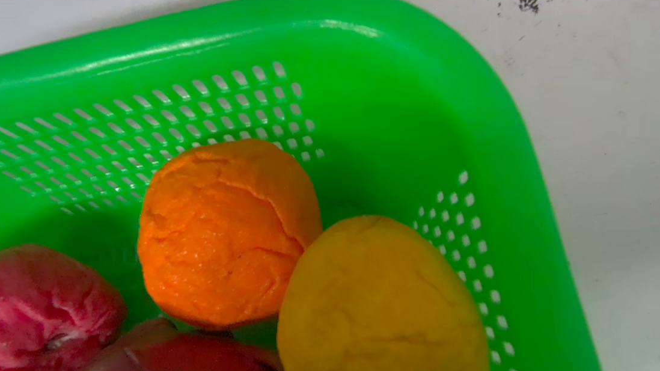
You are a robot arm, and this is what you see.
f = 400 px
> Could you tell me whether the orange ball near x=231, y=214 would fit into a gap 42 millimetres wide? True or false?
false
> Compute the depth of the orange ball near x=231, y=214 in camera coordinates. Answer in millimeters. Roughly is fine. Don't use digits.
one hundred forty-one millimetres
